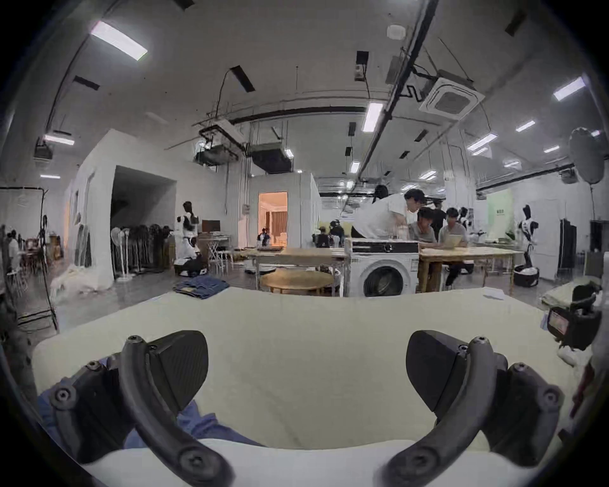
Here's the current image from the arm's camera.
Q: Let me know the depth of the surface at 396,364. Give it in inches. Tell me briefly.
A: The range from the camera to the surface at 396,364 is 14.0 in.
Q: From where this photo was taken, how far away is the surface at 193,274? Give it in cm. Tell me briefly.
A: The distance from the camera to the surface at 193,274 is 305.4 cm.
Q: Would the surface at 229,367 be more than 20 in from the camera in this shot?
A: No
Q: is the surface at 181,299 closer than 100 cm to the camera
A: Yes
